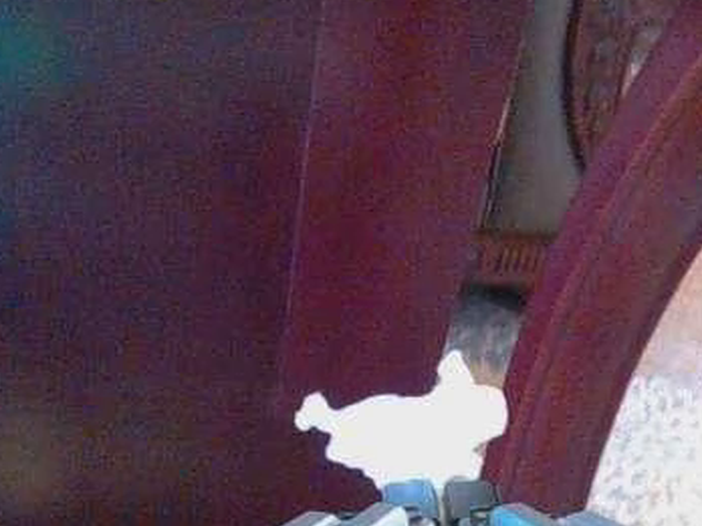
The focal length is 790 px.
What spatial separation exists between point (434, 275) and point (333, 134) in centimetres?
19.3

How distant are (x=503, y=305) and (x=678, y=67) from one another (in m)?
0.996

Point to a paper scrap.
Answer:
[402, 422]

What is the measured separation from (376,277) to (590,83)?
1.479ft

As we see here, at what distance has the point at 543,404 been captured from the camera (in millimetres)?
467

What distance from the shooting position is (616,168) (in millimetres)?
370

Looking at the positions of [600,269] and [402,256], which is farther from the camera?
[402,256]

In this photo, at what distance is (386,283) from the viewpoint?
0.831 metres

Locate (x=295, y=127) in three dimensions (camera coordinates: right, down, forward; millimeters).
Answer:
(-48, -119, 710)

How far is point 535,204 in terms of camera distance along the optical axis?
114.9 cm

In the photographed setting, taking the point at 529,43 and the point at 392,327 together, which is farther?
the point at 529,43

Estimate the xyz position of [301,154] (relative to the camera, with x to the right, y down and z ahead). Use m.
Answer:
(-0.044, -0.098, 0.729)

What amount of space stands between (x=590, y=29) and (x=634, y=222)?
28.04 inches

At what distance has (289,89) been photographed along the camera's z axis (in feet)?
2.253

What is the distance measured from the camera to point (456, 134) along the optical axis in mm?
757

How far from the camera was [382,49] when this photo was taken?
2.308ft

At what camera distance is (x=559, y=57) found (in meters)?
1.039
